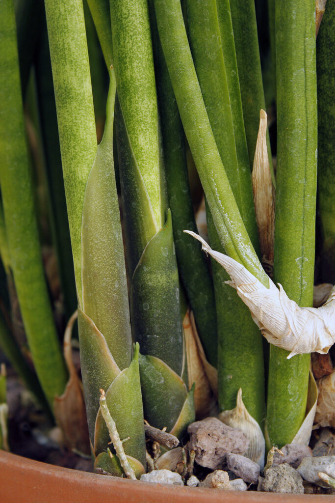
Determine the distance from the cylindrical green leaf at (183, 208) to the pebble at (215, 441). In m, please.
0.095
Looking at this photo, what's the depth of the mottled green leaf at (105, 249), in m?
0.236
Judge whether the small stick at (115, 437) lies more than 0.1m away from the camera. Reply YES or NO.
YES
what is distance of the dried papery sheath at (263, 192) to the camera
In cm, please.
25.5
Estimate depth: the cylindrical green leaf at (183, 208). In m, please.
0.259
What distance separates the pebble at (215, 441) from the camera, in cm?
24.4
